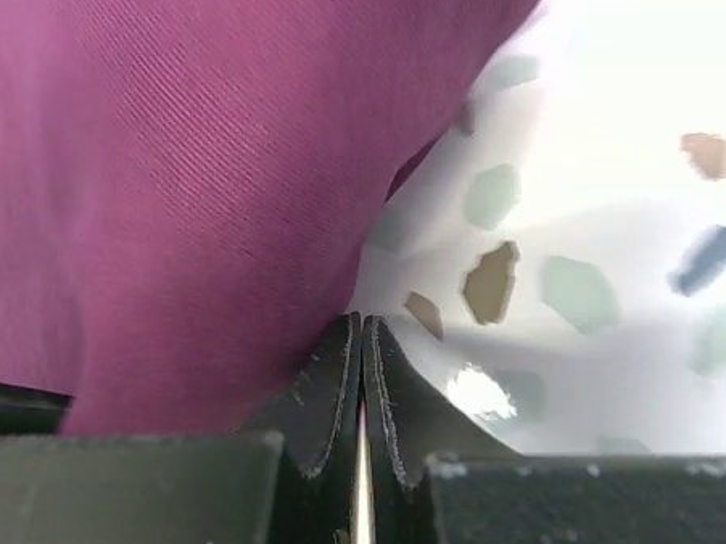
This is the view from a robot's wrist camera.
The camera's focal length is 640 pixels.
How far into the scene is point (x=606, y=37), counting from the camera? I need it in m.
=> Approximately 0.123 m
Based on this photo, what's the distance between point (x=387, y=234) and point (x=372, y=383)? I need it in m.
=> Approximately 0.065 m
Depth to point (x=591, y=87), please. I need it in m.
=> Approximately 0.126 m
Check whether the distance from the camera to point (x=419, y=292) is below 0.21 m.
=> Yes
